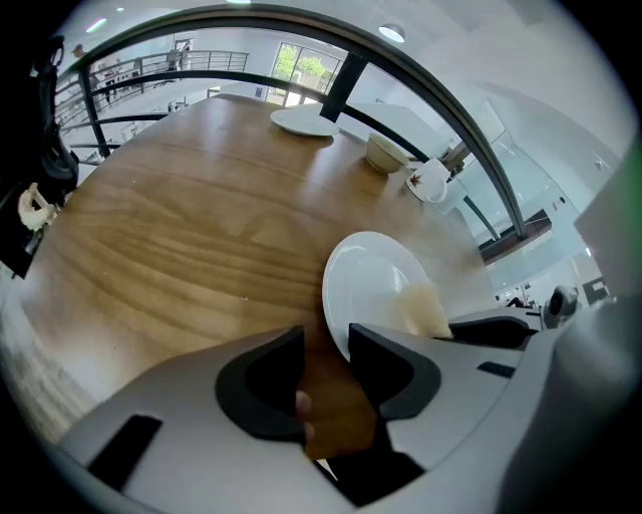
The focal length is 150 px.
* **sensor-to-spot at pixel x=279, y=163 distance (metres):** 0.181
* **the spot at pixel x=382, y=139 to the sponge near x=423, y=308 dist (metres):** 0.369
